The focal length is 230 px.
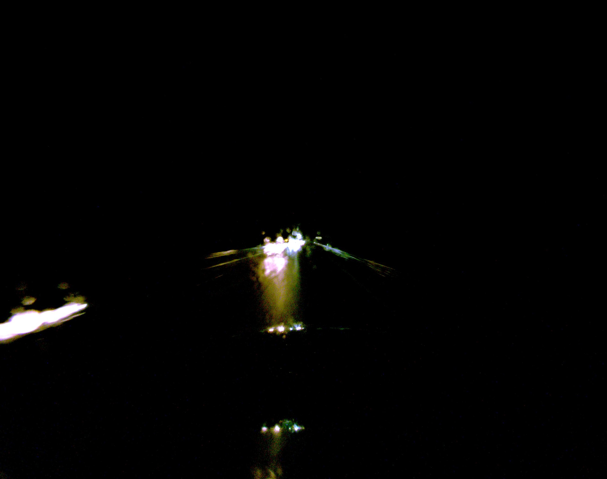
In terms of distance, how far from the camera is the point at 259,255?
22.9 meters

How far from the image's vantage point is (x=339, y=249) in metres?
30.5

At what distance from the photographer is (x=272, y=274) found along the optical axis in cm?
1031

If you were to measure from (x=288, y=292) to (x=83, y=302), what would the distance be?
4550 mm

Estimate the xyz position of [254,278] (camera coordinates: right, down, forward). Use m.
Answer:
(-2.15, 1.62, 9.26)

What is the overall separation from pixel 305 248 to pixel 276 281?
70.3 meters

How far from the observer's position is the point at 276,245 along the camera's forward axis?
79.5ft

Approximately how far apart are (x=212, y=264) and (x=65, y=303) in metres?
3.12

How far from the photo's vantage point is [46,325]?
2.49 meters

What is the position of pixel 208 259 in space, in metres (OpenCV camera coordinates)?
(-2.58, 0.54, 5.90)

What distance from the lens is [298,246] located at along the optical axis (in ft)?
175

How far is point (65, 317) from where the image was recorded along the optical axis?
266cm

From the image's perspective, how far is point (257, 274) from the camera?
10197 mm

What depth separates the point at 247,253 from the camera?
24.3m

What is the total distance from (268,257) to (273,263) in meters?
0.81

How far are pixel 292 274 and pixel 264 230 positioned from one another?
2706 centimetres

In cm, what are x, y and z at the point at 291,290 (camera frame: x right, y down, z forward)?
(-51, 161, 703)
